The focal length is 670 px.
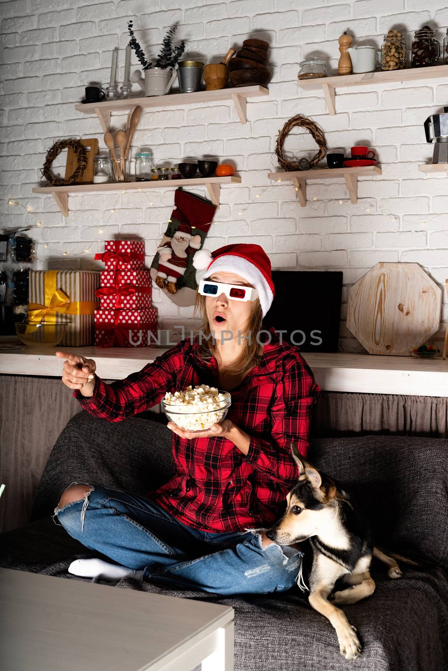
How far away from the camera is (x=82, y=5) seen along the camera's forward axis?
3.35m

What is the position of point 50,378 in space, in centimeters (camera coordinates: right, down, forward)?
(-73, 18, 284)

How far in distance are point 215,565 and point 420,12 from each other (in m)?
2.32

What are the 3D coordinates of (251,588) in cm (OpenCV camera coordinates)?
(6, 60, 159)

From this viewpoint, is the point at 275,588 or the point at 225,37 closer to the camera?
the point at 275,588

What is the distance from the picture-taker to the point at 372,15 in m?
2.78

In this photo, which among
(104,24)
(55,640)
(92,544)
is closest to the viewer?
(55,640)

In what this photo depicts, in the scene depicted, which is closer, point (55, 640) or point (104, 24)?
point (55, 640)

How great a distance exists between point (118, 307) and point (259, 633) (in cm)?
198

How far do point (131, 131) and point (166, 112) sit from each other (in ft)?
0.64

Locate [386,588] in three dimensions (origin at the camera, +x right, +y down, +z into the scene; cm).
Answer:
(39, 61, 161)

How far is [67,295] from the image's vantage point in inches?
126

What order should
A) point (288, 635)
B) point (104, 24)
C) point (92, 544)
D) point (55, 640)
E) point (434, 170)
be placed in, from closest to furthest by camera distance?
point (55, 640) < point (288, 635) < point (92, 544) < point (434, 170) < point (104, 24)

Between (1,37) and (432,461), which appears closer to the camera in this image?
(432,461)

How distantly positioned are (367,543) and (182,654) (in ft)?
2.73

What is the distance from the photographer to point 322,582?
60.7 inches

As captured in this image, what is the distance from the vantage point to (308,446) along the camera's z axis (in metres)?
1.76

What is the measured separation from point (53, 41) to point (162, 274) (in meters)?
1.39

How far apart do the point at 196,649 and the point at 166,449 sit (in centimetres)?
142

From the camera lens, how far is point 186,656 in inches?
34.3

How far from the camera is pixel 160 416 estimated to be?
2576 mm

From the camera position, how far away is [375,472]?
6.62 feet

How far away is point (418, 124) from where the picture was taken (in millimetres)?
2754
